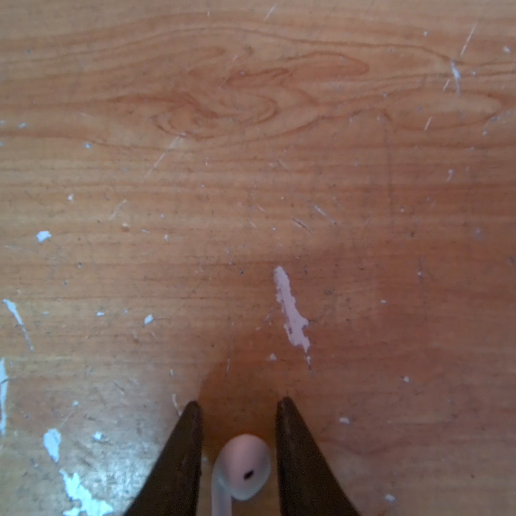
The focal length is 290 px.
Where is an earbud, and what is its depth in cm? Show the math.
Location: (243, 461)
Opposite edges: (212, 474), (269, 474)
Size in the image = 269 - 212 = 57 px
Real size ≈ 1.9 cm
Depth = focal length × real size / size in the image = 290 × 1.9 / 57 = 9.7 cm
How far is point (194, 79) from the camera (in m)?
0.11
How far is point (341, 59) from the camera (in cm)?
11.1
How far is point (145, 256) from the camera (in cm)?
10.4
